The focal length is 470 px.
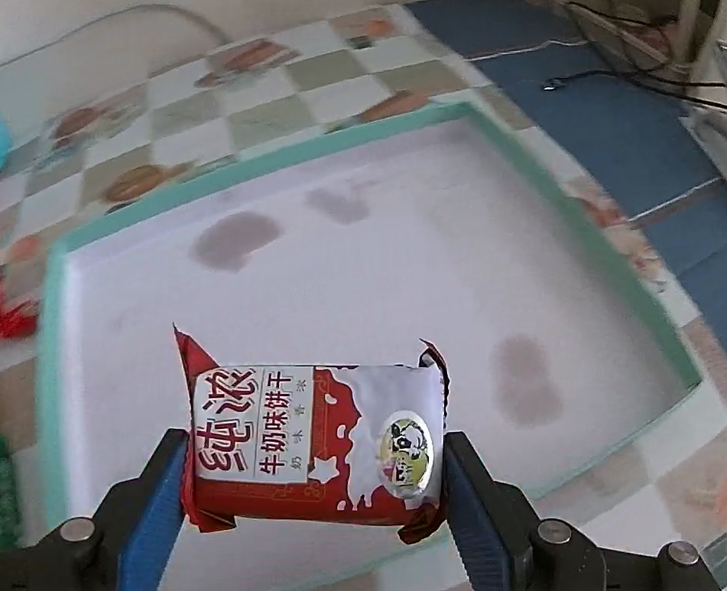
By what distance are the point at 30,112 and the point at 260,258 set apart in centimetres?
39.4

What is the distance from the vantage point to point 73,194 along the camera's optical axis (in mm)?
330

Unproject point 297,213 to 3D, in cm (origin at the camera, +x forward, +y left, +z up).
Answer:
(28.6, 4.0, 5.1)

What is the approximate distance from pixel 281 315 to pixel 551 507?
0.163m

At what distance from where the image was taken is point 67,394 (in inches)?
8.61

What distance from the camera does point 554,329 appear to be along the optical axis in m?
0.226

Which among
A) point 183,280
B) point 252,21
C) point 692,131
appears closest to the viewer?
point 183,280

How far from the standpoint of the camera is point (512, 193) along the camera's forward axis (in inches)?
11.17

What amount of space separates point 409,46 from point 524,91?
0.126 m

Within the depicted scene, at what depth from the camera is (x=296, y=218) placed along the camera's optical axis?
0.284m

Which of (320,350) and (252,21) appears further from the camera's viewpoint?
(252,21)

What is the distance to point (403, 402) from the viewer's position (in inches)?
4.49

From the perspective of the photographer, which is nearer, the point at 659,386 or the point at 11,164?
the point at 659,386

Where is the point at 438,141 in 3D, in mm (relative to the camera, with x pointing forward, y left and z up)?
(313, -54, 107)

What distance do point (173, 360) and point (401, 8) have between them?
438 mm

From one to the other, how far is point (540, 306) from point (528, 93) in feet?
0.720

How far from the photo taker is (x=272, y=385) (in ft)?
0.384

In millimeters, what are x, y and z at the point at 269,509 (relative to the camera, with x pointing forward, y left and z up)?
(105, 22, -52)

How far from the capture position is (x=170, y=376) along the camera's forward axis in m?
0.226

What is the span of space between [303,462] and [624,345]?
18.7 centimetres

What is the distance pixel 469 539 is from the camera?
90 millimetres

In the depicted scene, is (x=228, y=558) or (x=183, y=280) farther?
(x=183, y=280)

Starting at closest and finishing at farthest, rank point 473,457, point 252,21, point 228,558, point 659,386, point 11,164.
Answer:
point 473,457
point 228,558
point 659,386
point 11,164
point 252,21
